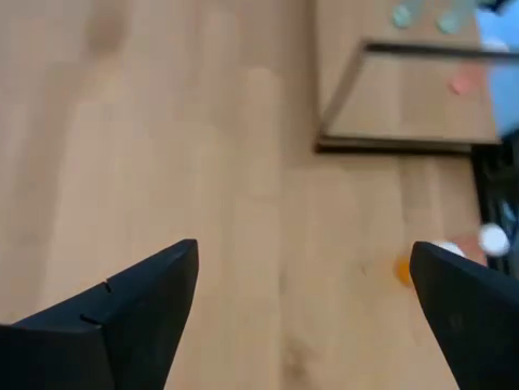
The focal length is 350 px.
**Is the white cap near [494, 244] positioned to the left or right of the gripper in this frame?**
Right

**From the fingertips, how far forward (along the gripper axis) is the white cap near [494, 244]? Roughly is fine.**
199 millimetres

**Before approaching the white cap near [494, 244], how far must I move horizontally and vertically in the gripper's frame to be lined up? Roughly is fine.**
Right: 199 millimetres, down: 98 millimetres

